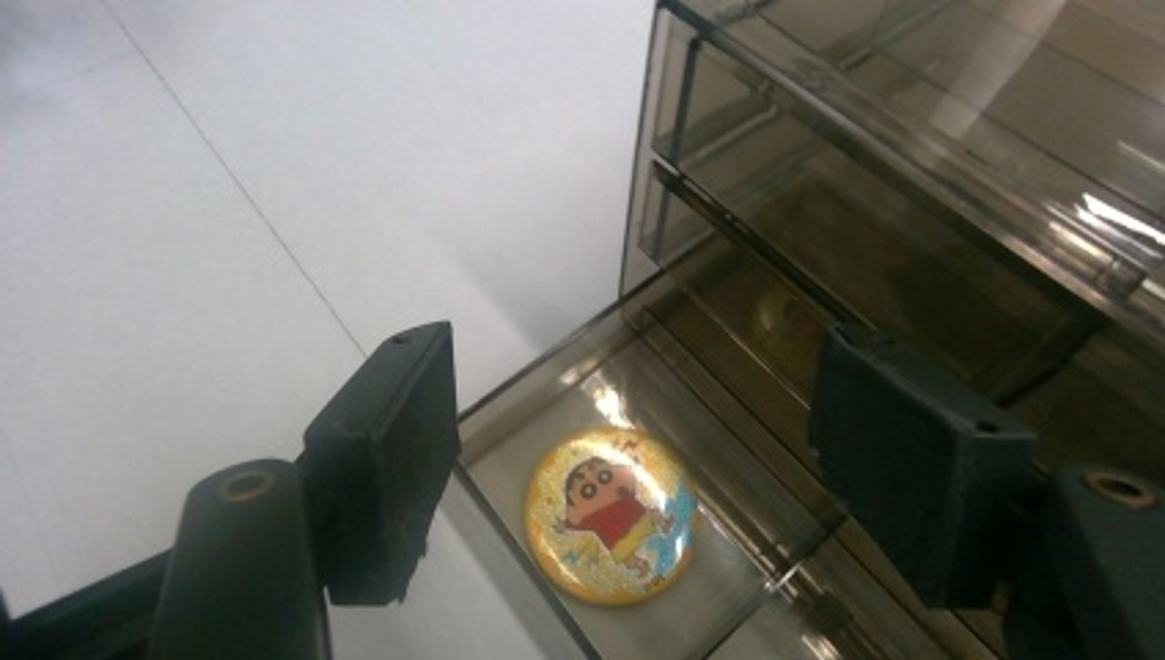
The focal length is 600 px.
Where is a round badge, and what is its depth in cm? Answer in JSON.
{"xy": [608, 499], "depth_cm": 14.9}
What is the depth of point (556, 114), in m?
0.237
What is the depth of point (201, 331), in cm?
18.4
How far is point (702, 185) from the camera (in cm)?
12.0
